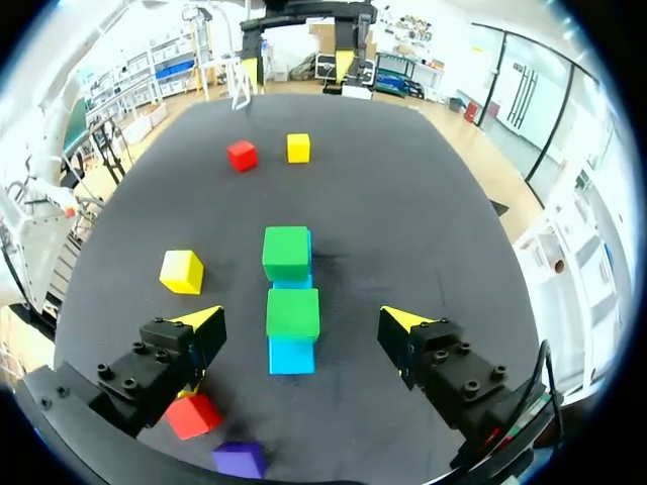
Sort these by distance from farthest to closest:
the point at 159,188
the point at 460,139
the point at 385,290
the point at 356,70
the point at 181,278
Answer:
the point at 460,139 > the point at 356,70 > the point at 159,188 > the point at 385,290 > the point at 181,278

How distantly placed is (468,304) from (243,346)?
0.749ft

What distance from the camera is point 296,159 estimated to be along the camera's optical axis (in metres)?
0.291

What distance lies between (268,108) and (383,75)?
3840 mm

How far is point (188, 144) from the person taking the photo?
0.331 meters

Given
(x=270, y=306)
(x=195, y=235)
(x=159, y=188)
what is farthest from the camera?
(x=159, y=188)

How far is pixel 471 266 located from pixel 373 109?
425mm

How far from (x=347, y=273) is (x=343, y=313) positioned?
40 mm

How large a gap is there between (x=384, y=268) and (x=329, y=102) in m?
0.441

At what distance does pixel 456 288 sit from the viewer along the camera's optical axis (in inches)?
7.35

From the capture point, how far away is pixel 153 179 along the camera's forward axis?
10.80 inches

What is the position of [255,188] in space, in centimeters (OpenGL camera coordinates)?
(-6.9, 5.9, -26.0)

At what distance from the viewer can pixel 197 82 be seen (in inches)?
110.37

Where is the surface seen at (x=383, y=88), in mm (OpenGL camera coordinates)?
(1291, 2566, -2918)

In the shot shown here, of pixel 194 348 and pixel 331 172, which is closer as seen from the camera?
pixel 194 348

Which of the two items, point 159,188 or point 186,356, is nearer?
point 186,356

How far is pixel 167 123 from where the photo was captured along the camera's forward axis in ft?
7.030

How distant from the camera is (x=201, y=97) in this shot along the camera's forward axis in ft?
8.761

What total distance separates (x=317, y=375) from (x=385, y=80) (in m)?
4.255

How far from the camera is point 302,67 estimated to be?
293.8 cm

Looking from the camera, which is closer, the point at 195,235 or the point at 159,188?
the point at 195,235

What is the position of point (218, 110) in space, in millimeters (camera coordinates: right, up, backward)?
(-223, 307, -426)

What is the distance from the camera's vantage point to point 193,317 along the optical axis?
0.084 m
